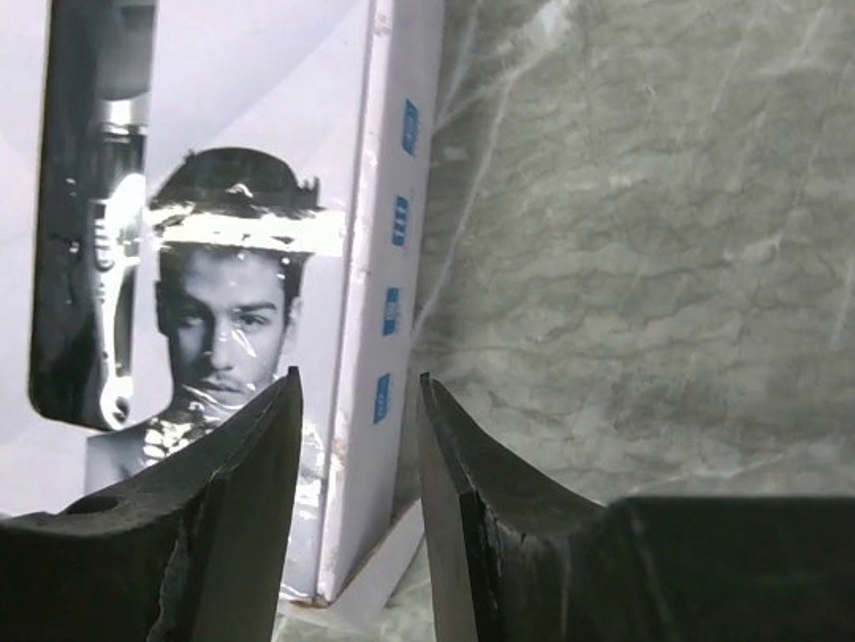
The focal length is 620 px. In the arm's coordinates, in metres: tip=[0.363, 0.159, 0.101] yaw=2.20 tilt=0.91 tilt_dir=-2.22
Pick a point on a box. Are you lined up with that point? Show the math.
Box: at (143, 154)
Where the gripper would land if lowered vertically: (449, 362)
Offset right in the image ≈ -0.084 m
Offset up in the image ≈ 0.070 m
Image right, in the arm's axes = (cos(yaw), sin(yaw)) = (cos(2.20), sin(2.20)) = (-0.589, 0.808)
Image up, in the arm's axes = (-sin(yaw), cos(yaw)) = (-0.808, -0.589)
Move = offset right · image right + offset up · image up = -0.084 · (-0.589, 0.808) + 0.070 · (-0.808, -0.589) = (-0.007, -0.109) m
Target = tip + move = (0.363, 0.159) + (-0.007, -0.109) = (0.356, 0.050) m
Distance to move = √((-0.007)² + (-0.109)²) = 0.109 m
Lined up (within 0.02 m)? 0.109 ≥ 0.02, so no
